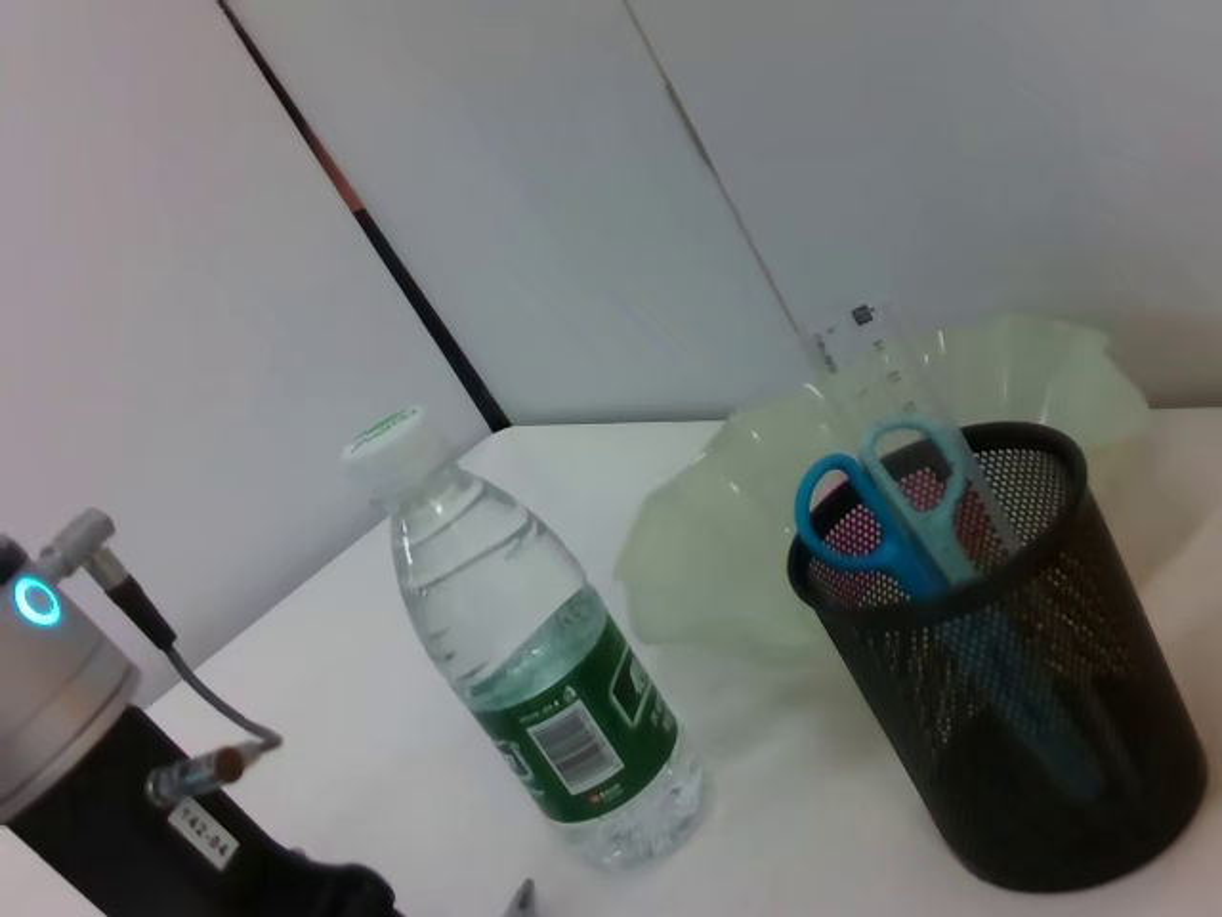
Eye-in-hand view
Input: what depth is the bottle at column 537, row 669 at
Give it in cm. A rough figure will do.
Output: ~38 centimetres
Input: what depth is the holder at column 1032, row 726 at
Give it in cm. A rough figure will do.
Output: ~30 centimetres
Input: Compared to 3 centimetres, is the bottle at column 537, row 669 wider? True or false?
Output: True
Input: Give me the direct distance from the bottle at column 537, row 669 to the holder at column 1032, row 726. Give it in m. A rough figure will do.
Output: ~0.15 metres
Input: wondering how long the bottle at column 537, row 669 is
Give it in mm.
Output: ~181 millimetres
